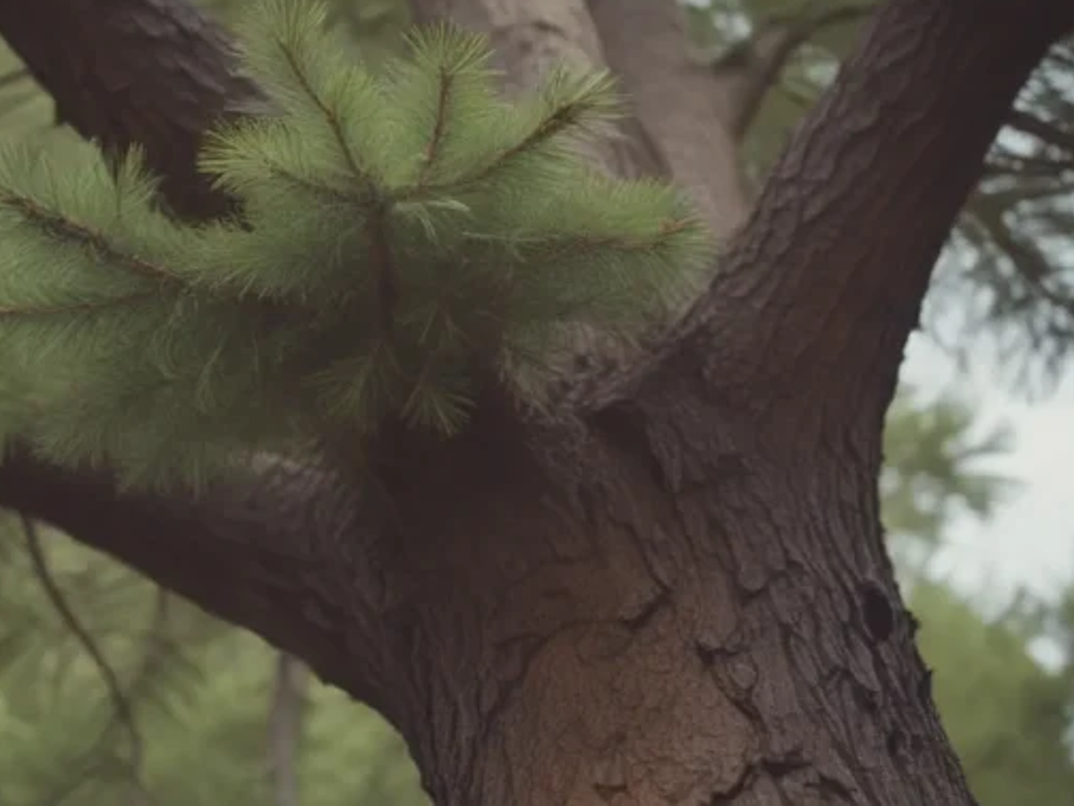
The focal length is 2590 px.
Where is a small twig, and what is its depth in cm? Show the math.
Location: (84, 640)
Edge pixels: (22, 519), (139, 766)
Size in the image = √((139 - 22)² + (766 - 519)²) = 273 px
Physical size ≈ 20.7 cm
Distance = focal length · physical size / size in the image = 2590 · 20.7 / 273 = 196.4 cm
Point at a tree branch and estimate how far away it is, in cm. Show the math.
Location: (770, 60)
Edge pixels: (727, 99), (868, 5)
Size in the image = √((868 - 727)² + (99 - 5)²) = 169 px
Physical size ≈ 13.0 cm
Distance = focal length · physical size / size in the image = 2590 · 13.0 / 169 = 199.2 cm
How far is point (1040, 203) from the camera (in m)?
2.034
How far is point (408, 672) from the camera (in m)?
1.529
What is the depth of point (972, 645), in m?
2.352
